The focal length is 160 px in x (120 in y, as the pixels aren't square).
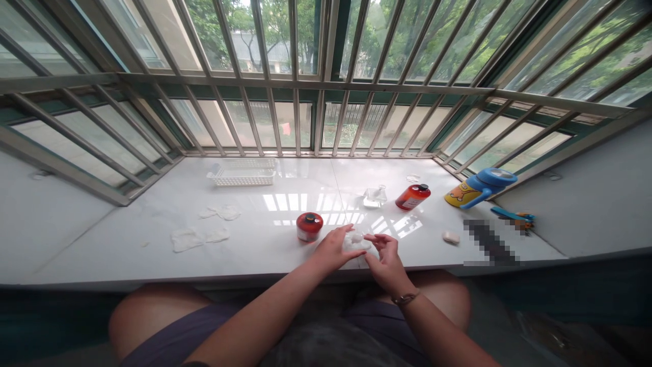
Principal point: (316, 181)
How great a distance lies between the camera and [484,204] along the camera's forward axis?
653 mm

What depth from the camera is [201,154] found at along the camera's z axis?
0.838 metres

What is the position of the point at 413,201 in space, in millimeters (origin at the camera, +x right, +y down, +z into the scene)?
(342, 95, 552)

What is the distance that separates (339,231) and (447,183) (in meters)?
0.735

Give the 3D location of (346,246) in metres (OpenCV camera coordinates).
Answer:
(0.092, 0.257, 0.470)

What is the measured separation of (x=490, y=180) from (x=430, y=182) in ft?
1.127

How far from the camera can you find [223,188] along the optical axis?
2.212 feet

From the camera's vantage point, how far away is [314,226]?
423mm

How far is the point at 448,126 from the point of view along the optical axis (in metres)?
0.807

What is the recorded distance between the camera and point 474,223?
52.5 cm

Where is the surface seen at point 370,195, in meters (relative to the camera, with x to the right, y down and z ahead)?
(0.205, 0.071, 0.585)

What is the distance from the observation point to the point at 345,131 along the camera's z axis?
13.403 feet

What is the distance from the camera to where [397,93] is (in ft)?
2.031

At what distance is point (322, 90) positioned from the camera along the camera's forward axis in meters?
0.593
